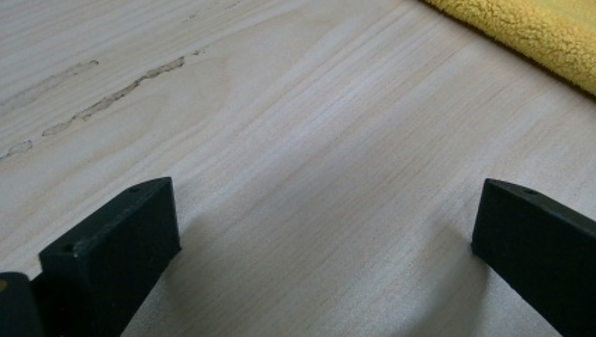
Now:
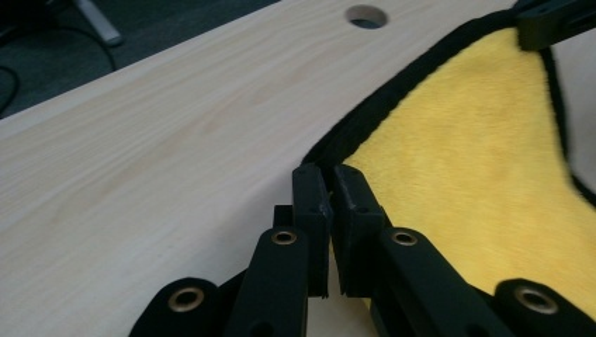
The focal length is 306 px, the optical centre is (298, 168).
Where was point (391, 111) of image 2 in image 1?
out of view
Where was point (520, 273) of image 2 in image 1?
out of view
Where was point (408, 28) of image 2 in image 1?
out of view
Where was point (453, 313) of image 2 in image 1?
on the gripper
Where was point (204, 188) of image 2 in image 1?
out of view
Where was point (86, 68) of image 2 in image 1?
out of view
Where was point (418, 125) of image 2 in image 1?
out of view
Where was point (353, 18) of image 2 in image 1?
out of view
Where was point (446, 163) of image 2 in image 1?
out of view
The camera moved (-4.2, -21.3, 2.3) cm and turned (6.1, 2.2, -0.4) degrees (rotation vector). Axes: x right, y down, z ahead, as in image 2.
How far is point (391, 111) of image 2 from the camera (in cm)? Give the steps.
In image 1: out of view, so can't triangulate
Depth ≈ 16.2 cm
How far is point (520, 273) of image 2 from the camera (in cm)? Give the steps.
In image 1: out of view, so can't triangulate
Depth ≈ 18.7 cm
